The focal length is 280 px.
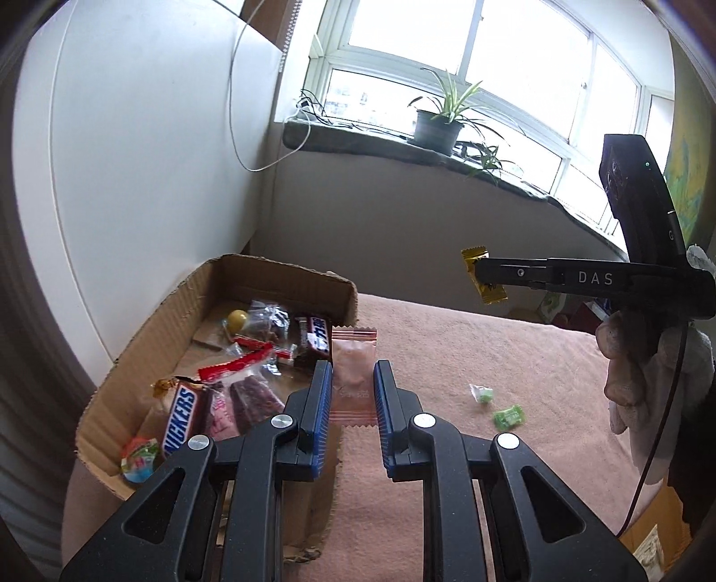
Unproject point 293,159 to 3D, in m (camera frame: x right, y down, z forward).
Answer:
(-0.156, -0.364, 0.651)

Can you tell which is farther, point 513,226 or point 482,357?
point 513,226

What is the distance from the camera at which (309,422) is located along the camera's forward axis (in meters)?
0.078

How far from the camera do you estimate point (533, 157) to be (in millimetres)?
1285

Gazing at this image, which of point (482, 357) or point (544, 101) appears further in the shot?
point (544, 101)

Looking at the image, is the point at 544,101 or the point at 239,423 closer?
the point at 239,423

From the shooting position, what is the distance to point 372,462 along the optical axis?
200 millimetres

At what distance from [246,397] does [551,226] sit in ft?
3.326

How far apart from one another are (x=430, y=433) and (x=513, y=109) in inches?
69.11

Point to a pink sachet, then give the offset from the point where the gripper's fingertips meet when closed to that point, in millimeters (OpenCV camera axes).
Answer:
(353,367), offset (1, -3, -8)

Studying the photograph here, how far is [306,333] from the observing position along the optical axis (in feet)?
0.875

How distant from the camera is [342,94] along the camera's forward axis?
1.144m

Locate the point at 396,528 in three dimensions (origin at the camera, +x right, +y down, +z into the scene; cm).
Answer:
(3.3, 17.5, 15.2)

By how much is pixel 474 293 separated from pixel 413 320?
0.653m

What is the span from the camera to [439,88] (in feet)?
3.545

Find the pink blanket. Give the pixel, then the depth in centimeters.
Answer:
(514, 354), 35.2 centimeters

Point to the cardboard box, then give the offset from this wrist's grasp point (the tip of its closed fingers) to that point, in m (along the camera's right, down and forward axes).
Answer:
(268, 269), offset (-0.092, -0.066, 0.162)

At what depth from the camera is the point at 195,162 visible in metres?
0.312

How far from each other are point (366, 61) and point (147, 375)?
1.515 meters

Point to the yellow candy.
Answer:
[474, 262]

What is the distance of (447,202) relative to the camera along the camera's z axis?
0.720 m
